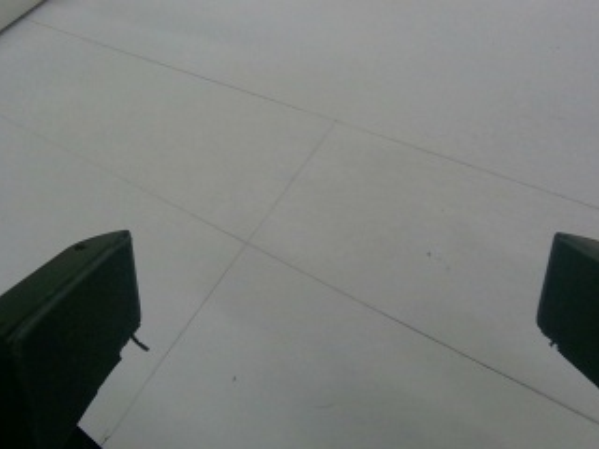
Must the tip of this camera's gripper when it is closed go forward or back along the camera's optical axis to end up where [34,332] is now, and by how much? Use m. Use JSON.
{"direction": "back", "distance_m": 0.055}

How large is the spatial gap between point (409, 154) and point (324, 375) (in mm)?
124

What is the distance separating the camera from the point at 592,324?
78 millimetres

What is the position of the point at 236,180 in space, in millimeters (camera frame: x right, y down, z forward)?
(-36, -25, 233)

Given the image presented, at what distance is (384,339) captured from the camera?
17.5cm

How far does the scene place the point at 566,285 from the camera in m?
0.083

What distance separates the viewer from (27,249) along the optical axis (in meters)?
0.231

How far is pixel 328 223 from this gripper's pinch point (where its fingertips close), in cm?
9.7

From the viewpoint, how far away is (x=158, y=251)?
0.217 metres

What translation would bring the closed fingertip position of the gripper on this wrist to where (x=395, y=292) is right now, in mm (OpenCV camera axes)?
(35, 25, 72)

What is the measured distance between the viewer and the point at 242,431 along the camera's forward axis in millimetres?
166

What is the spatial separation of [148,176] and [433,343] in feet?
0.599

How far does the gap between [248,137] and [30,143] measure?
6.16 inches

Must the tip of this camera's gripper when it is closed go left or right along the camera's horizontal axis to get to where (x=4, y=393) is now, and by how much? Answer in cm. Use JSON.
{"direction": "left", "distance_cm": 5.0}

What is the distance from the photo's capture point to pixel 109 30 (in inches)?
13.11

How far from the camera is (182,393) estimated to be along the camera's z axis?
177 millimetres

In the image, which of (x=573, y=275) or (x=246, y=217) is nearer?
(x=573, y=275)

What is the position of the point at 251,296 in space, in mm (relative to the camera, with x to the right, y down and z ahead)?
(-23, 35, 195)

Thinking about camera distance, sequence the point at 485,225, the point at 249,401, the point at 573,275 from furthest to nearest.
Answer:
the point at 485,225 → the point at 249,401 → the point at 573,275

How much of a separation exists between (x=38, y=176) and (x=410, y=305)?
0.791 ft

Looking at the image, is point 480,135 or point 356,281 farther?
point 480,135

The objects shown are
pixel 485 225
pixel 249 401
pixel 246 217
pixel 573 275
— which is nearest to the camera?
pixel 573 275

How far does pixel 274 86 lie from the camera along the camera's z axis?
0.268 metres

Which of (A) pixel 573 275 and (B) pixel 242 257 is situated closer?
(A) pixel 573 275

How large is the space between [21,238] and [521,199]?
27.5 cm

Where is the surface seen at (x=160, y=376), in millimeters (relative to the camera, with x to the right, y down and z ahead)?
(-63, 69, 183)

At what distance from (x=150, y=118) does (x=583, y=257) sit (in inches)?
10.19
